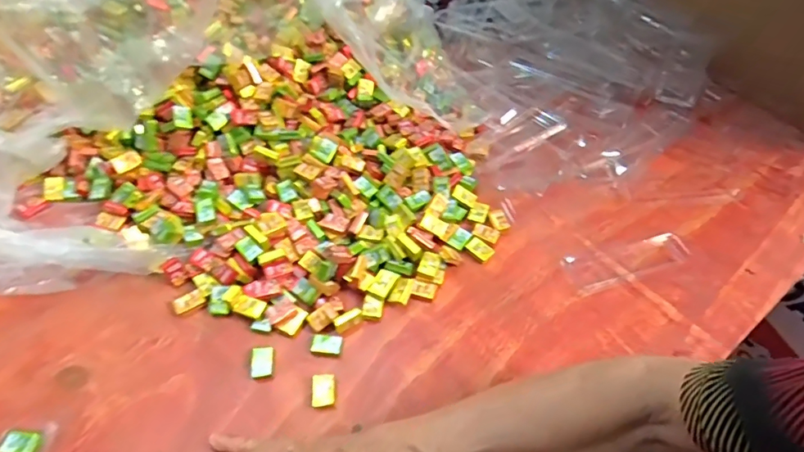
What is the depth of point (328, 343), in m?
0.416
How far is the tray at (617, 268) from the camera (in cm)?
48.5
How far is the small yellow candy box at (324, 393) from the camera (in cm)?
40.0
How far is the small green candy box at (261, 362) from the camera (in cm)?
40.8
